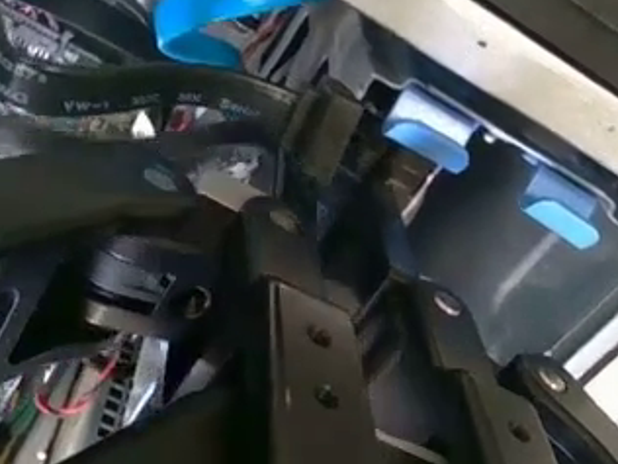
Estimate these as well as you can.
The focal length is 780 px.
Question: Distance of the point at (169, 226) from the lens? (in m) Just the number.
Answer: 0.109

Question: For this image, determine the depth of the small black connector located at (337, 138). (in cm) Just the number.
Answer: 12.4

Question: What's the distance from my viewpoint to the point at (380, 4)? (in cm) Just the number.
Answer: 11.9

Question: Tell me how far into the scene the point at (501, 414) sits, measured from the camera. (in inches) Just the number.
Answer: 3.9

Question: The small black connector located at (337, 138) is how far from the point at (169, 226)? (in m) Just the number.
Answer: 0.032

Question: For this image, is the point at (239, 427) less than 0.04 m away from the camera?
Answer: No.

